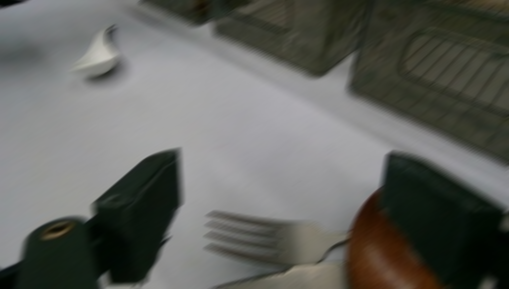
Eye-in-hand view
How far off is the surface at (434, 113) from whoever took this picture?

17.1 cm

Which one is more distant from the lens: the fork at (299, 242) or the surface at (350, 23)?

the surface at (350, 23)

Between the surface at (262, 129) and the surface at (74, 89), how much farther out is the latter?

5.5 cm

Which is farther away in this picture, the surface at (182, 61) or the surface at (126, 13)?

the surface at (126, 13)

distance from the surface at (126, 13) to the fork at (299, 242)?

38.5 cm

